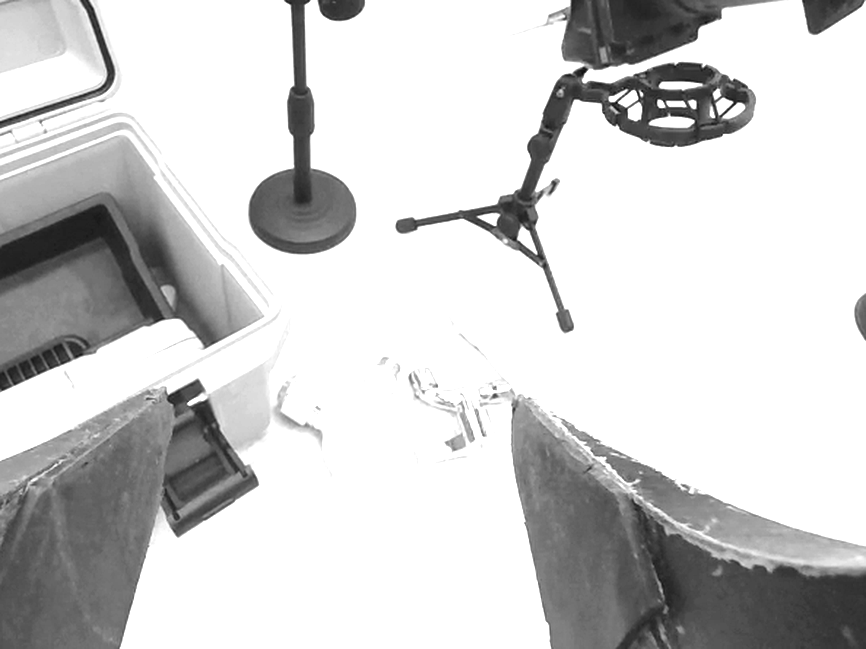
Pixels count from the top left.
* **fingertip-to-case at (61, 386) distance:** 27.3 cm
